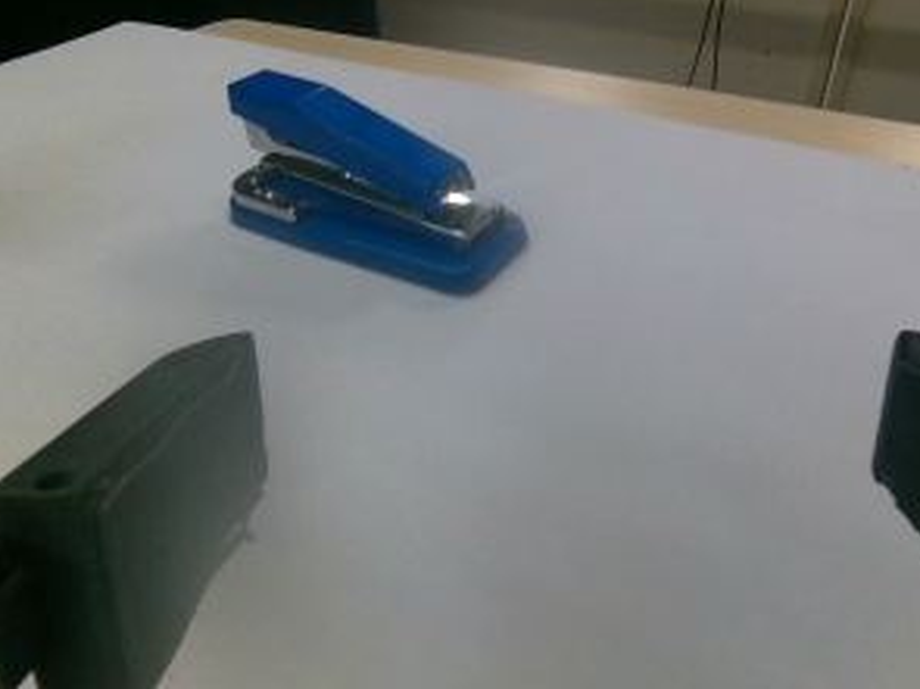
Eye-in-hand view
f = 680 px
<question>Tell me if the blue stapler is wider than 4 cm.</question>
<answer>Yep</answer>
